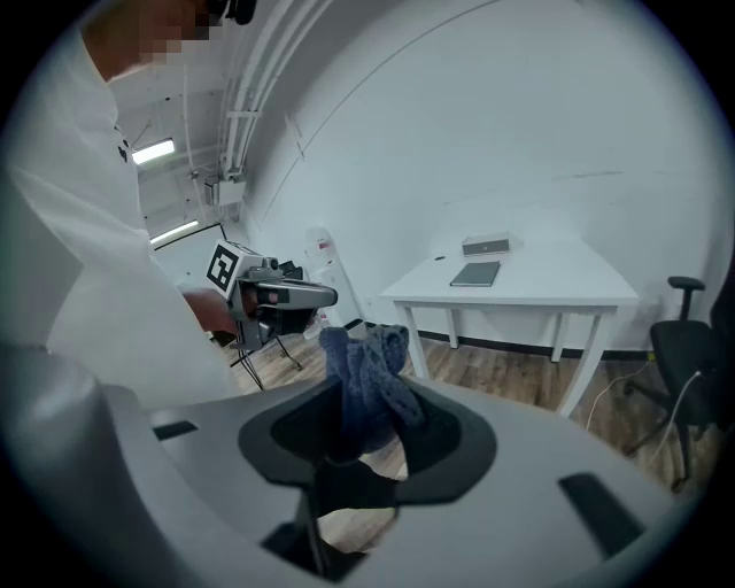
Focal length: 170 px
Of the two, the dark blue cloth at x=365, y=378 and the notebook at x=476, y=272, the one nearest the camera is the dark blue cloth.
Of the two, the point at x=481, y=202 and the point at x=309, y=163, the one nearest the camera is the point at x=481, y=202.
Of the two, the point at x=302, y=252 and the point at x=402, y=136, the one nearest the camera is the point at x=402, y=136.
Of the two, the point at x=365, y=350 and the point at x=480, y=209, the one nearest the camera is the point at x=365, y=350.
The z-distance from the camera to the point at x=380, y=435 is four inches.
The real-world distance between the point at x=365, y=350 and the notebook at x=476, y=272 is approximately twenty-seven inches.
